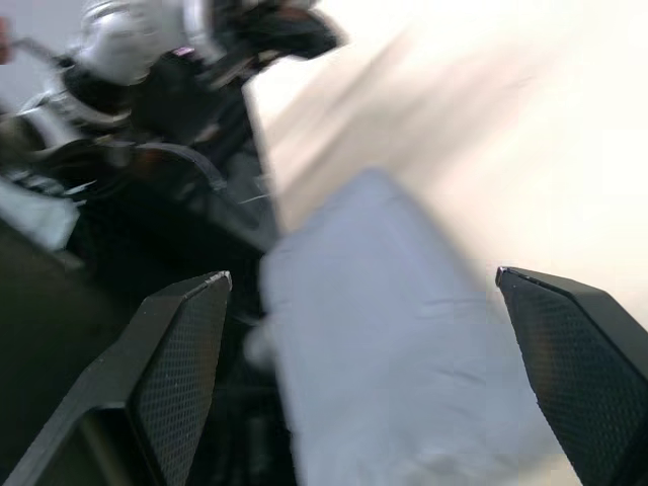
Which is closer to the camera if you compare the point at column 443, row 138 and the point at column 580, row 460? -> the point at column 580, row 460
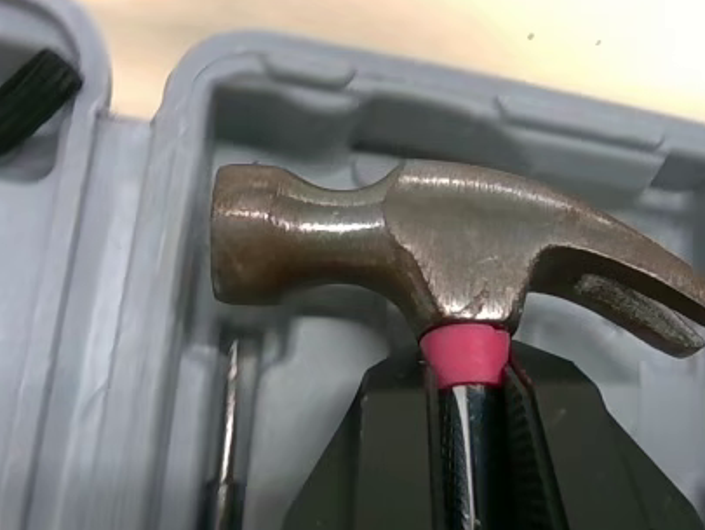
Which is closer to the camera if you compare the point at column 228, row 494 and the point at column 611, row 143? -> the point at column 228, row 494
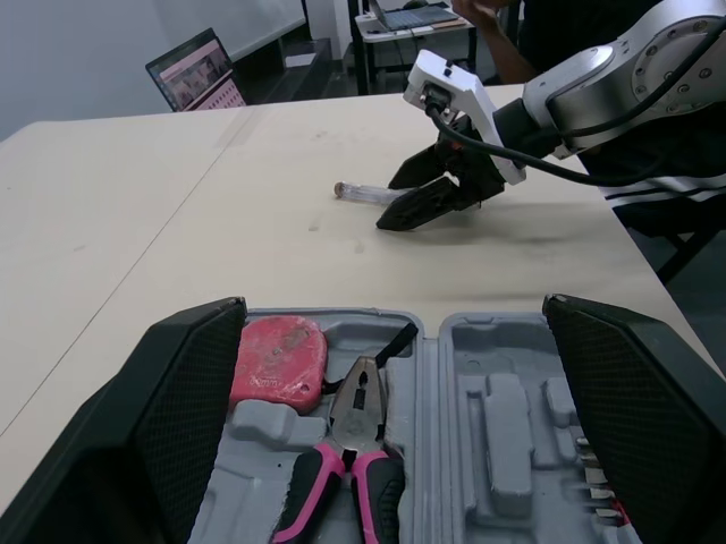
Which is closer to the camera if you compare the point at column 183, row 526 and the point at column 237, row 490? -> the point at column 183, row 526
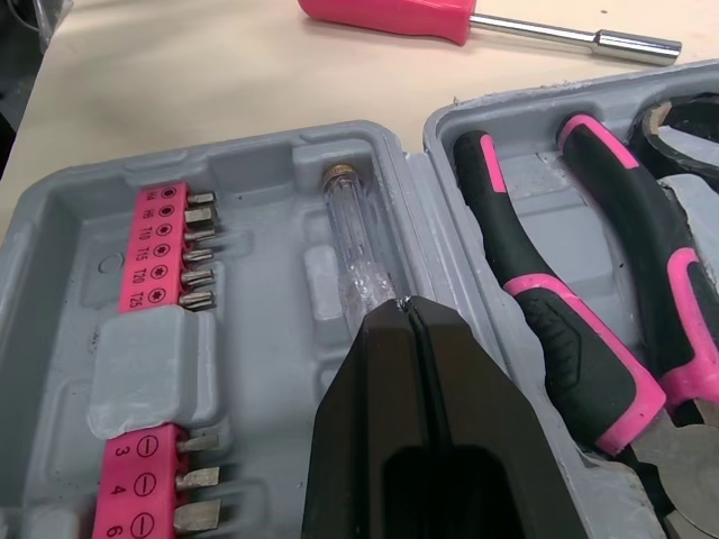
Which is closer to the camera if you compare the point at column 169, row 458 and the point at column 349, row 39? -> the point at column 169, row 458
